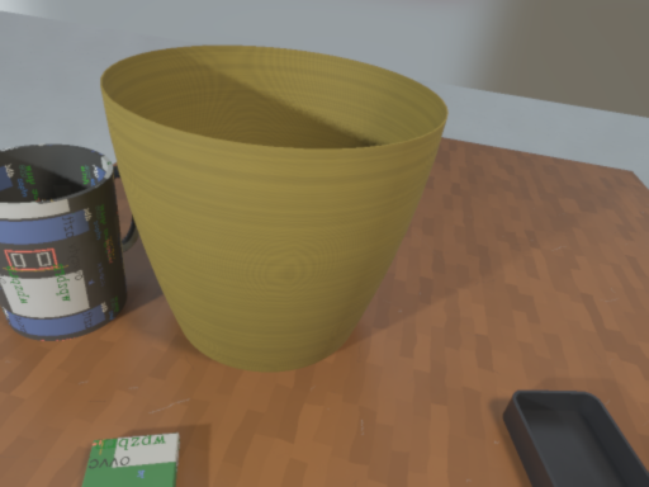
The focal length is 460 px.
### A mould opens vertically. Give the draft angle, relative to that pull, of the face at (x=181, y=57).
about 2°

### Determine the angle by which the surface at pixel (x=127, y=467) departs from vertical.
about 90°

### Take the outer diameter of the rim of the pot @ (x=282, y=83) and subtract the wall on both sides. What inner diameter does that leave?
about 212 mm

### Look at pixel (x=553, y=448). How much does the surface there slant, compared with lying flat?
about 0°

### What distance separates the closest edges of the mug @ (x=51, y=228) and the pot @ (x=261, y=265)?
about 13 mm

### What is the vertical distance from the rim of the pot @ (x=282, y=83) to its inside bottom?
about 182 mm

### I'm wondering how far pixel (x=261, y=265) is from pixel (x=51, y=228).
about 144 mm

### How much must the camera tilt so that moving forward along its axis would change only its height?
about 56°

